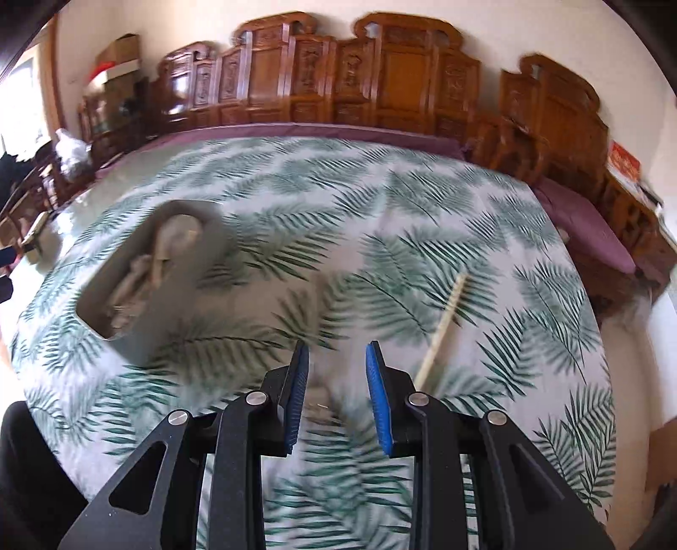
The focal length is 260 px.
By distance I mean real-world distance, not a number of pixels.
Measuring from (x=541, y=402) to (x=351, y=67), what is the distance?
1364mm

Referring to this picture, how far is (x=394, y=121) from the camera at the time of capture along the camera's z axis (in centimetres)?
101.7

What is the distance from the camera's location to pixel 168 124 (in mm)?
1273

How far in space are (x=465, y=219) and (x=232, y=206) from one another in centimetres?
36.6

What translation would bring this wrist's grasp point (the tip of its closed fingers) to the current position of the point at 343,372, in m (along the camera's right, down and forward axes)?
(0.005, 0.036, 0.080)

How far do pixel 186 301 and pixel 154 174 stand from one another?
51.7 cm

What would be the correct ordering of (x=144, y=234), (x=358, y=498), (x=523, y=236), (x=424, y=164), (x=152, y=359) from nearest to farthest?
1. (x=358, y=498)
2. (x=152, y=359)
3. (x=144, y=234)
4. (x=523, y=236)
5. (x=424, y=164)

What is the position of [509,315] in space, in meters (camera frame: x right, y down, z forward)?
(0.194, 0.033, 0.246)

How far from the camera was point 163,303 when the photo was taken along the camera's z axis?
0.208m

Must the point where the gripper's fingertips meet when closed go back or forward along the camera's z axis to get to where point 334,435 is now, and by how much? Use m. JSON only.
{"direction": "forward", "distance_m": 0.045}

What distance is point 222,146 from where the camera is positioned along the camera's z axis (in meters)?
0.595

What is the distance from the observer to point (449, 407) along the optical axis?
0.608 ft

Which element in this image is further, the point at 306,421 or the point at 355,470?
the point at 306,421

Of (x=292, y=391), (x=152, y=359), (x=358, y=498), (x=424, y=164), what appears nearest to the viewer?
(x=292, y=391)

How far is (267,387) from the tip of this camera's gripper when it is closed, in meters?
0.053

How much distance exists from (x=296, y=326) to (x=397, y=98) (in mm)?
1184

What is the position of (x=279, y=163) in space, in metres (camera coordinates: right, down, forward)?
(-0.117, -0.251, 0.485)

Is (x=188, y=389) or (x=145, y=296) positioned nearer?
(x=188, y=389)

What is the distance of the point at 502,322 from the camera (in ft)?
0.786

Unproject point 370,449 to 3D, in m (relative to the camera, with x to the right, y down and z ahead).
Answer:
(0.025, 0.123, 0.166)

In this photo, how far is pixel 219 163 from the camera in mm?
510

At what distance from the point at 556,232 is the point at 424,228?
314mm

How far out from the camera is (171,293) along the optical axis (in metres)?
0.218

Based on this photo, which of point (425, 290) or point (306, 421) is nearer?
point (306, 421)

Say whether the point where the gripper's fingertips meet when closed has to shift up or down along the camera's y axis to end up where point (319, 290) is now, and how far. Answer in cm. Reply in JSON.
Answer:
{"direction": "up", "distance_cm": 3.2}

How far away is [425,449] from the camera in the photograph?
0.186 feet

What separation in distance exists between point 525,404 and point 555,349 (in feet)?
0.290
